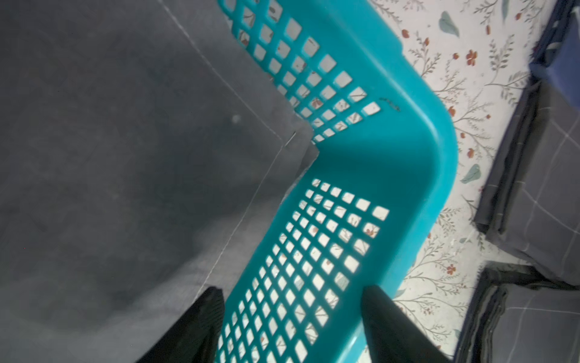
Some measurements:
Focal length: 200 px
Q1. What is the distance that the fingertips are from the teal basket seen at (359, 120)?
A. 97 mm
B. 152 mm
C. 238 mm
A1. A

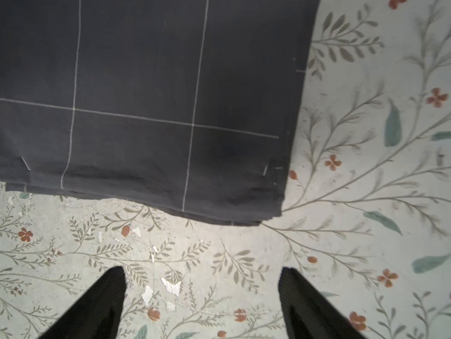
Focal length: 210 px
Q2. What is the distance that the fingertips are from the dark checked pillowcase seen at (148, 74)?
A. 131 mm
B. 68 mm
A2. A

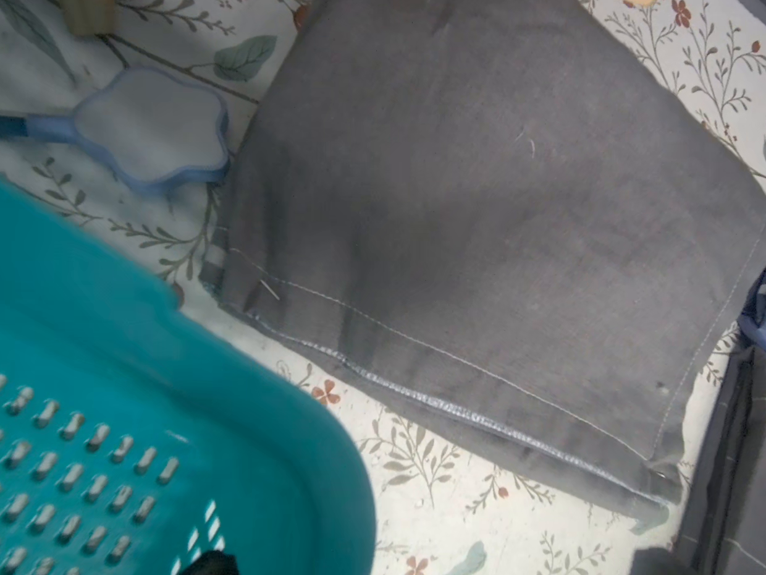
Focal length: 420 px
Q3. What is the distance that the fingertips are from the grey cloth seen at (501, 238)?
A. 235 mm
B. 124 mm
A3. B

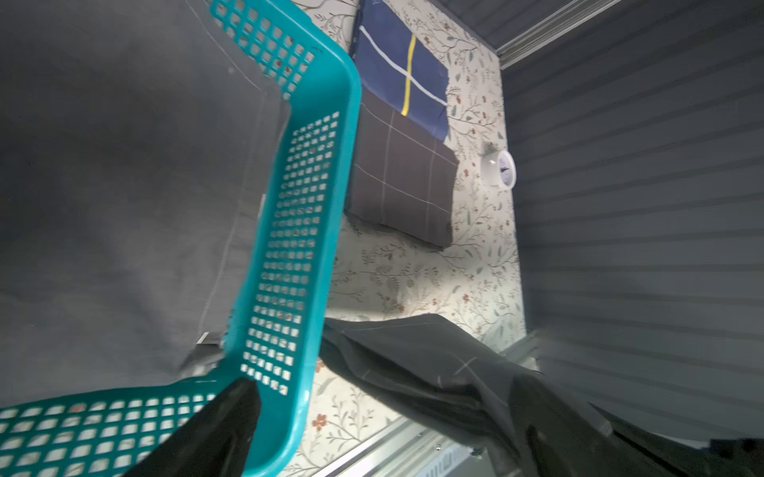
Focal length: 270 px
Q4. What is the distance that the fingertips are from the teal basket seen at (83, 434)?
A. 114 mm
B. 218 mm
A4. B

